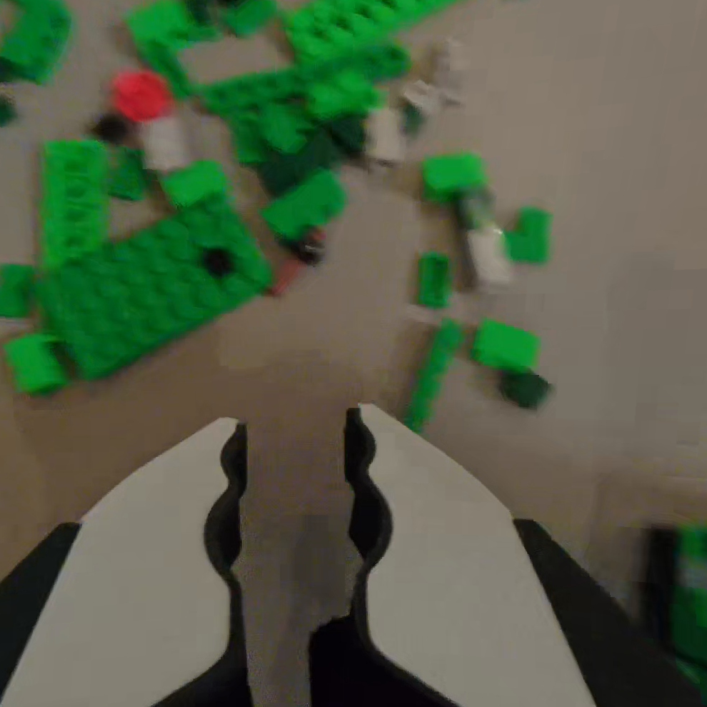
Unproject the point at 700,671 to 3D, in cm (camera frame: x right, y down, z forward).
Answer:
(8.5, 7.8, 13.5)

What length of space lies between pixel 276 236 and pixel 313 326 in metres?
0.031

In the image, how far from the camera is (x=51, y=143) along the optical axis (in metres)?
0.187

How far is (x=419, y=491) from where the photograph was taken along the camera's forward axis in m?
0.099

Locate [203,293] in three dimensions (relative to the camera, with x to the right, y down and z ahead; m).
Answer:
(-0.045, -0.016, 0.175)

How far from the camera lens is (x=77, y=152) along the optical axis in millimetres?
190

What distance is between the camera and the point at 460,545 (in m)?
0.086

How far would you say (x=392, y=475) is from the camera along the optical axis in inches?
4.06

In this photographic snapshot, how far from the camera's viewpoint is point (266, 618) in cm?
15.6

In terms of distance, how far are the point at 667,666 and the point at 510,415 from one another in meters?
0.112

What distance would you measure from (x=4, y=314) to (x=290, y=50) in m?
0.125

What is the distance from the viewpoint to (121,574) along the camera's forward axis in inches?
3.01

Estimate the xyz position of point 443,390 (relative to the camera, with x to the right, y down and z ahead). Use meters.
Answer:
(0.027, 0.014, 0.180)

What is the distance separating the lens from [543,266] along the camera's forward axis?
0.193 metres

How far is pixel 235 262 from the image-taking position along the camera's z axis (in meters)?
0.181
